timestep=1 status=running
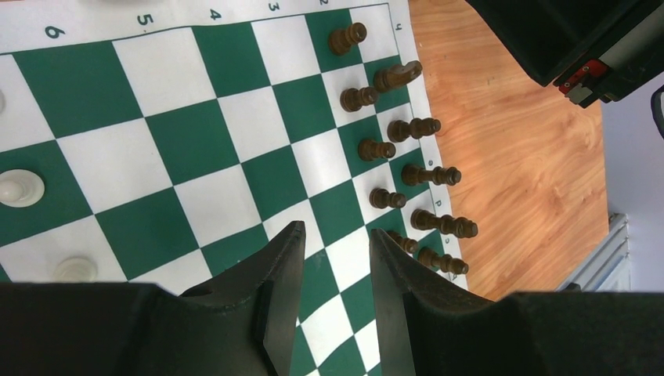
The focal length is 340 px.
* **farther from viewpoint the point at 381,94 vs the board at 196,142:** The point at 381,94.
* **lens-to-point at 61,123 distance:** 15.0 centimetres.
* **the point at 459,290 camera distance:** 7.9 centimetres.
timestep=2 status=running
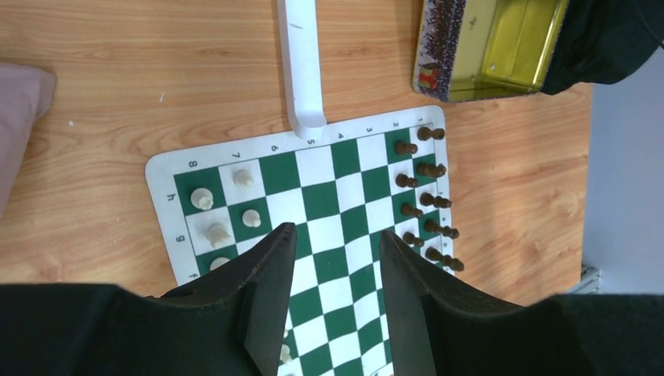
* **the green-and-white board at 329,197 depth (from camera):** 35.8 centimetres.
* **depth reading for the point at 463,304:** 6.6 centimetres.
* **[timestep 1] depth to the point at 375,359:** 26.6 centimetres.
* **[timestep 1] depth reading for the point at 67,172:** 15.3 centimetres.
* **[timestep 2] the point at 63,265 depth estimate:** 25.5 centimetres.
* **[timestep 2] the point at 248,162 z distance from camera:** 31.1 centimetres.
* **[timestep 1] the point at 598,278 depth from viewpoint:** 51.3 centimetres.
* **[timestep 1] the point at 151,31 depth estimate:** 16.7 centimetres.
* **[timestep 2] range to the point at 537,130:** 52.5 centimetres.
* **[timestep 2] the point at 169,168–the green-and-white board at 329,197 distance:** 15.4 centimetres.
